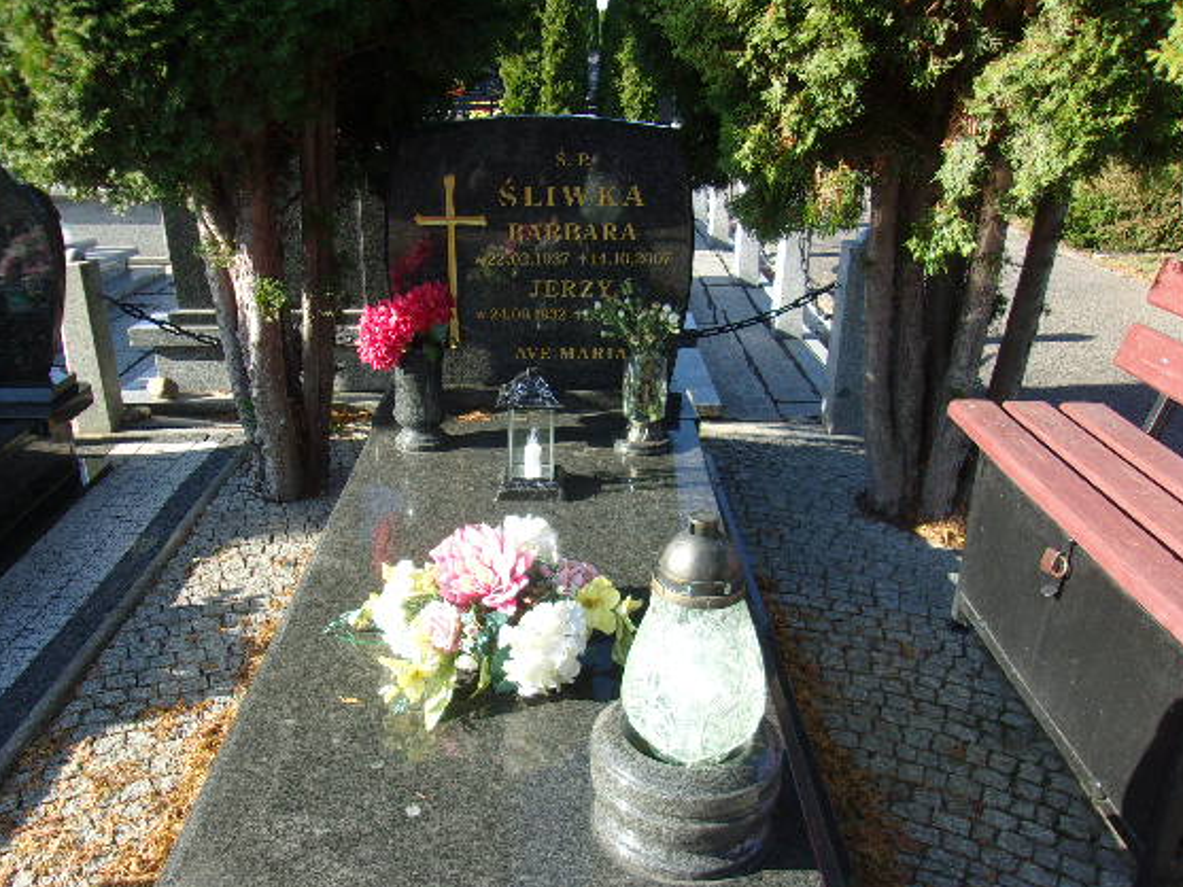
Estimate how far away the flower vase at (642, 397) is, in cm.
265.5
